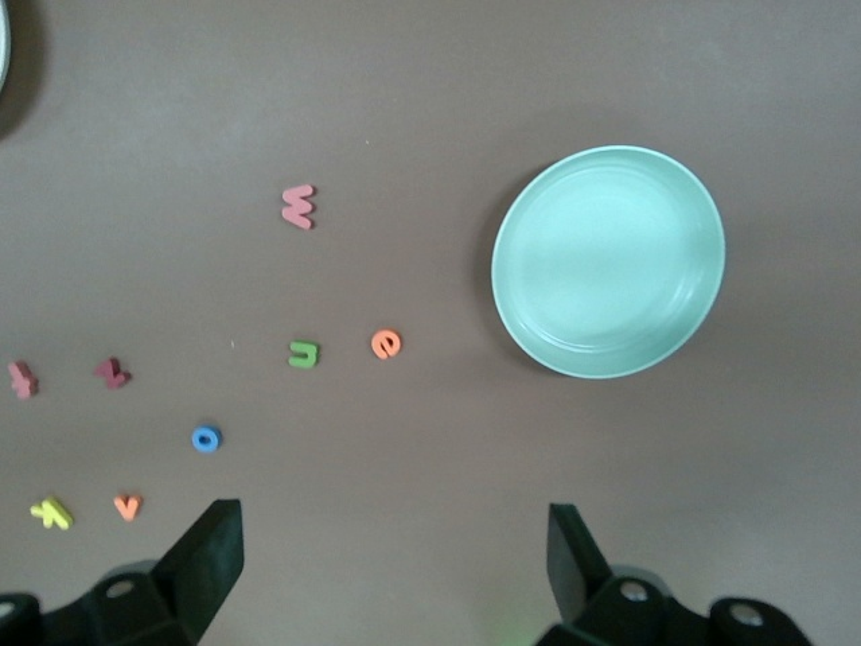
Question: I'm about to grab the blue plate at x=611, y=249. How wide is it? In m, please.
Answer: I'd put it at 0.20 m.

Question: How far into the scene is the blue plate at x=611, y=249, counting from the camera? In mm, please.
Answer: 455 mm from the camera.

